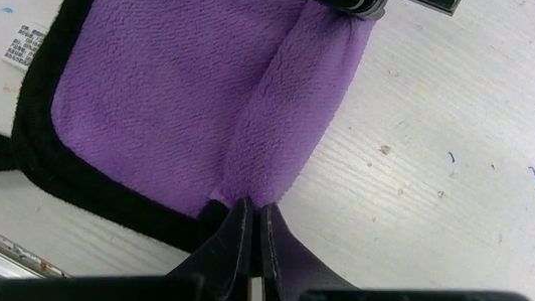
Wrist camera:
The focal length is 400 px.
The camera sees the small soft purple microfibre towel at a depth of 16 cm.
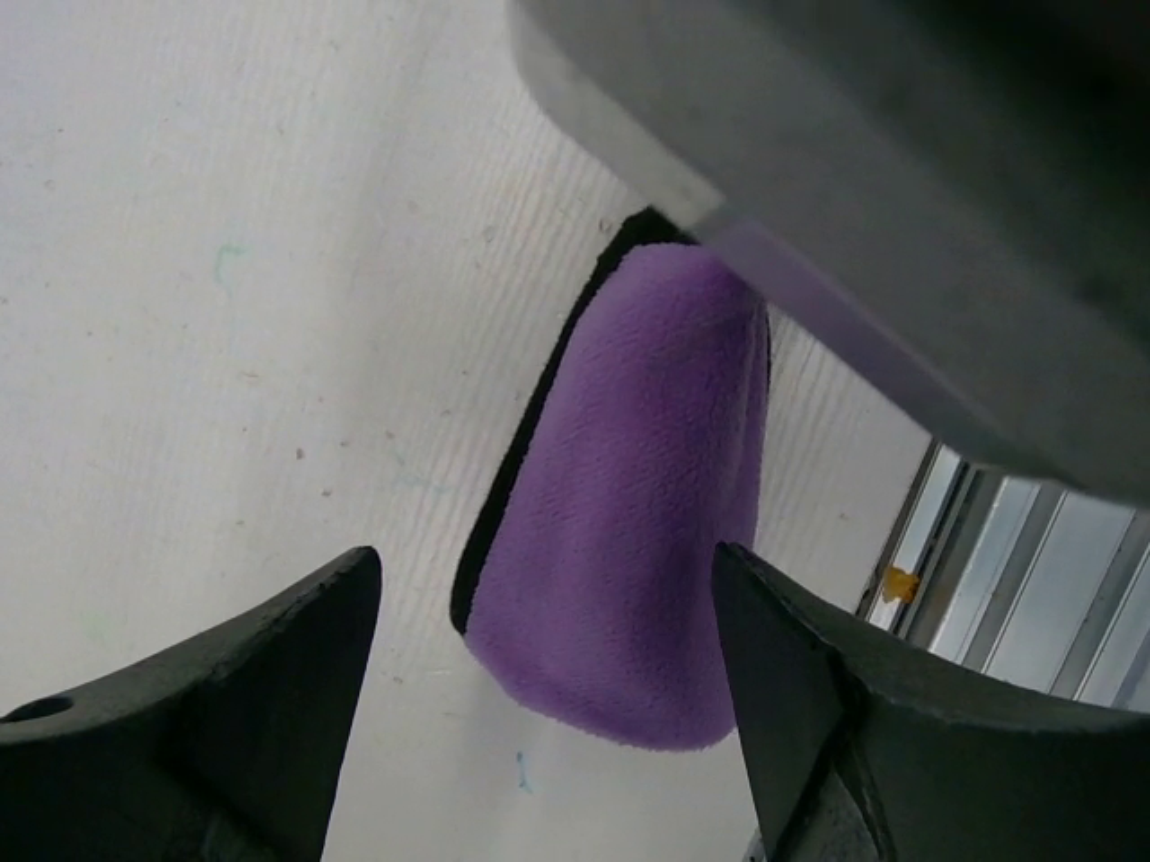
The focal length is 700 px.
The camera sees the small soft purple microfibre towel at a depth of 18 cm.
